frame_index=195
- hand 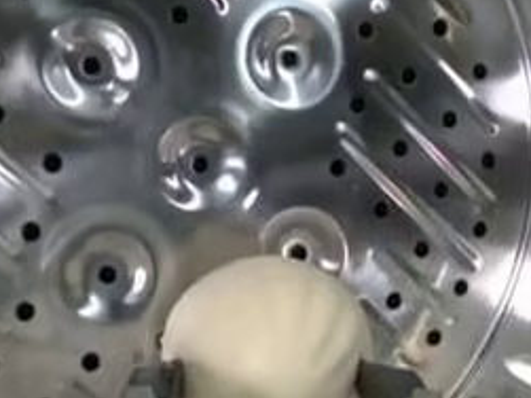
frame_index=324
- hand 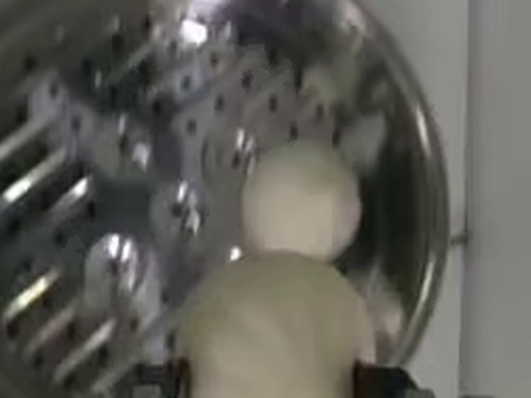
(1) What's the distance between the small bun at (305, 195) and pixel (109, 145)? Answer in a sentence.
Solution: In the real scene, the small bun at (305, 195) and pixel (109, 145) are separated by 0.122 m, point to point.
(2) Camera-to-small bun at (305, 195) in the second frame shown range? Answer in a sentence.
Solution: Measured from the camera, the small bun at (305, 195) in the second frame shown is 0.414 m away.
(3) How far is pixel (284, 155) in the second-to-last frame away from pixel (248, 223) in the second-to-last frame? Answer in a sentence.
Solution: The direct distance between pixel (284, 155) in the second-to-last frame and pixel (248, 223) in the second-to-last frame works out to 0.029 m.
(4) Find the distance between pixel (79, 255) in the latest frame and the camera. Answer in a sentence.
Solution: Pixel (79, 255) in the latest frame sits 0.407 m from the camera.
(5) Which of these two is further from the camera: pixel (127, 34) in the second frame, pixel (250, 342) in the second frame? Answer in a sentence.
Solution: In terms of distance to the camera, between pixel (127, 34) in the second frame and pixel (250, 342) in the second frame the larger belongs to pixel (127, 34) in the second frame.
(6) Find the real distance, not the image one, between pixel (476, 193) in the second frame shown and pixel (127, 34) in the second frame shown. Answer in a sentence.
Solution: The distance separating pixel (476, 193) in the second frame shown and pixel (127, 34) in the second frame shown is roughly 0.391 m.
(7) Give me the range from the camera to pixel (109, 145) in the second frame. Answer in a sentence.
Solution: Pixel (109, 145) in the second frame has a depth from the camera of 0.421 m.
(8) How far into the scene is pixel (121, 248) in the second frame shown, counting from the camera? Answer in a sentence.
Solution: The image puts pixel (121, 248) in the second frame shown at a depth of 0.415 m.
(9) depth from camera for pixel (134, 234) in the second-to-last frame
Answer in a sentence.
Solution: Along the camera's viewing axis, pixel (134, 234) in the second-to-last frame is 0.239 m out.
